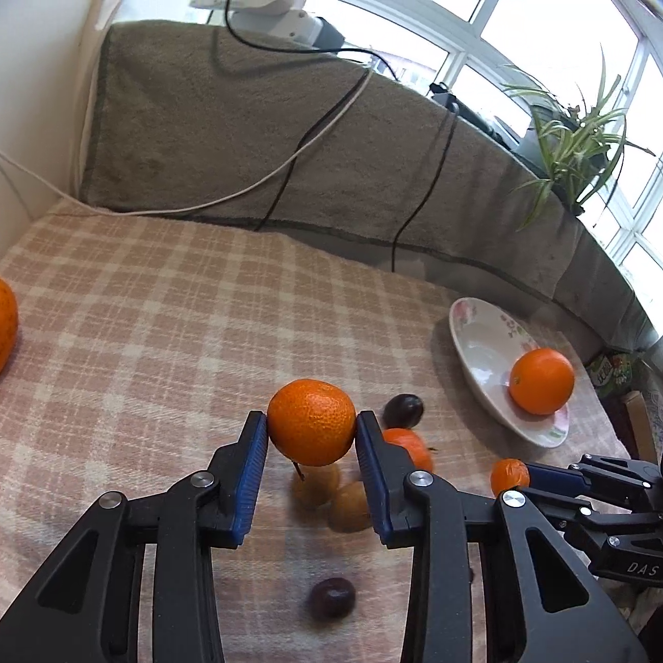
Question: Which is smaller in real life, the big orange at (542,376) or the large orange at (310,415)?
Answer: the large orange

Question: Does the big orange at (542,376) appear to the left or to the right of the large orange at (310,415) in the frame?
Answer: right

Question: in this photo, which way does the large orange at (310,415) have to slide to end up at the floral plate at (489,339): right or left?
Answer: right

Question: Which is true of the large orange at (310,415) compared with the big orange at (542,376): it is farther from the camera, or it is closer to the camera?
Answer: closer

Question: The floral plate at (489,339) stays put; to reach it, must the large orange at (310,415) move farther from the camera or closer to it?
Answer: farther

